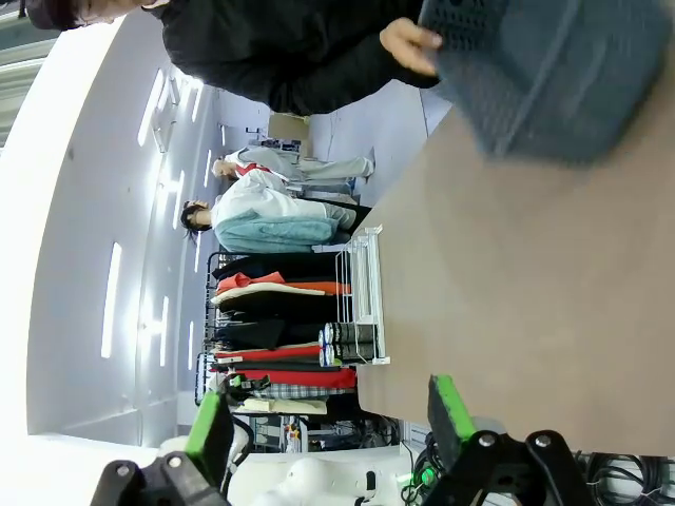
depth from camera for the surface at [478, 448]
90 millimeters.
Is the surface at [283, 42] out past 300 millimeters from the camera? Answer yes or no.
Yes.
Length of the straight line joining the surface at [283, 42] and the surface at [478, 448]?
737 millimeters.
